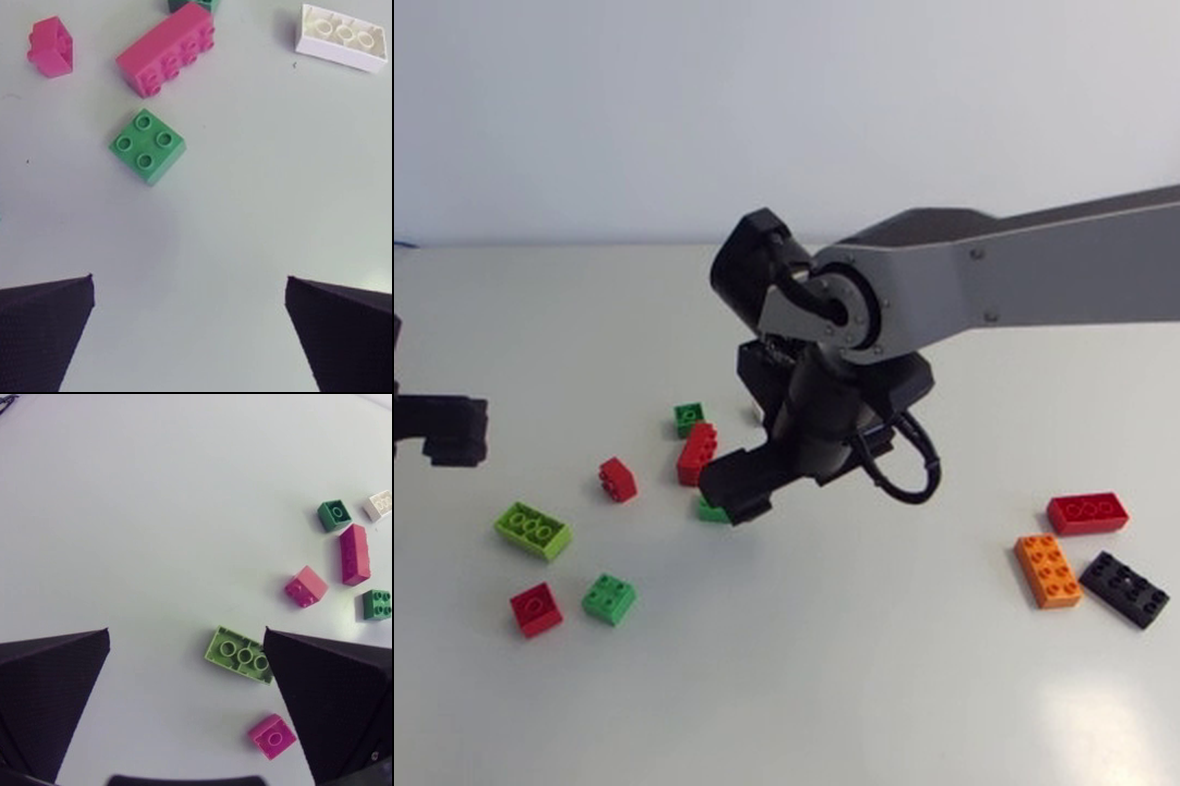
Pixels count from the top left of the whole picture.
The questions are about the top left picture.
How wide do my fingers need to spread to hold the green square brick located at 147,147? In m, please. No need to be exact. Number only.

0.03

